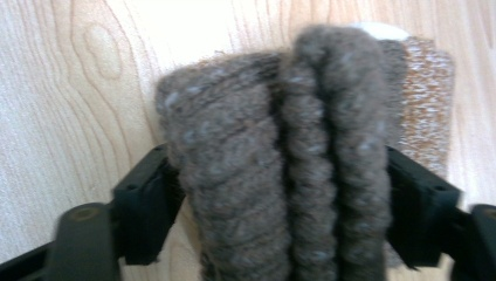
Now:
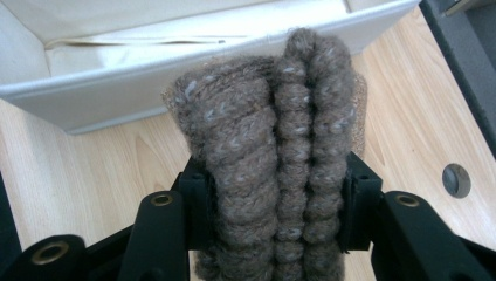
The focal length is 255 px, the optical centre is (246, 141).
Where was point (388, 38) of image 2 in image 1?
out of view
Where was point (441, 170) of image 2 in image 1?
out of view
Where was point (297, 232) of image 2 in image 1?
moved
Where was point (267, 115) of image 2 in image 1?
moved
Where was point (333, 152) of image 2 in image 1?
moved
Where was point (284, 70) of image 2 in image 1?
moved
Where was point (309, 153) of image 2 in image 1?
moved
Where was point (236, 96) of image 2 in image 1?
moved
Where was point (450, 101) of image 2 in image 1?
out of view
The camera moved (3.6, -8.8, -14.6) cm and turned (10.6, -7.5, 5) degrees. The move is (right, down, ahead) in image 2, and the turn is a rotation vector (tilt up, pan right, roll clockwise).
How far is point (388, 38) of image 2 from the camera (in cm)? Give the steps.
In image 1: out of view, so can't triangulate
Depth ≈ 37.6 cm
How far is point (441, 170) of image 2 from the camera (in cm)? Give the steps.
In image 1: out of view, so can't triangulate
Depth ≈ 35.2 cm
